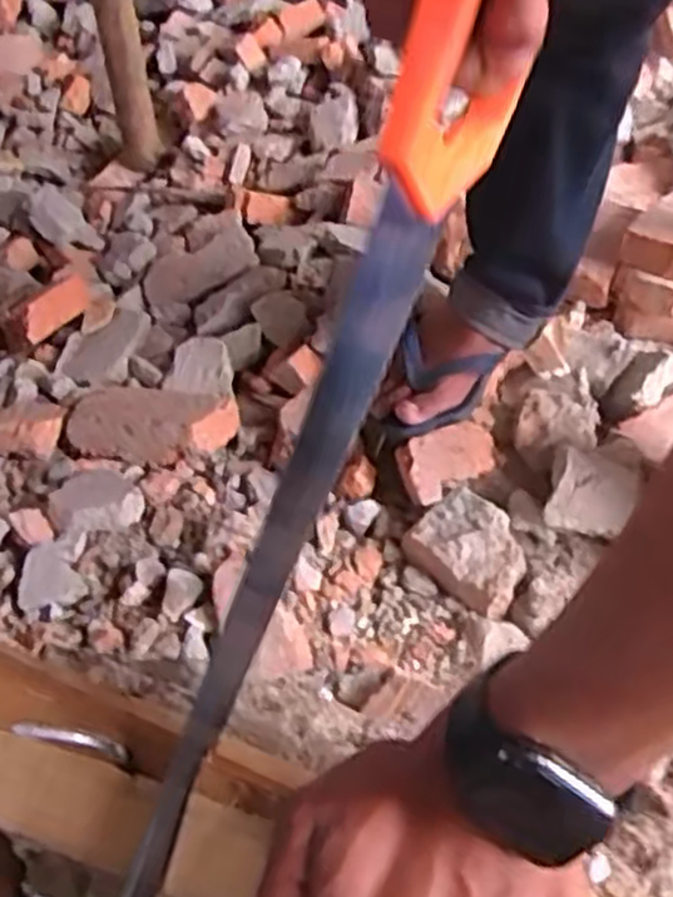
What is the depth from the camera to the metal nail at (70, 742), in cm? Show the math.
Opposite edges: (14, 724), (130, 759)
True size across the view ≈ 4.5 cm
Size in pixels = √((130 − 14)² + (759 − 724)²) = 121 px
Focal length ≈ 880 px
Distance = focal length × true size ÷ size in pixels = 880 × 4.5 ÷ 121 = 32.7 cm
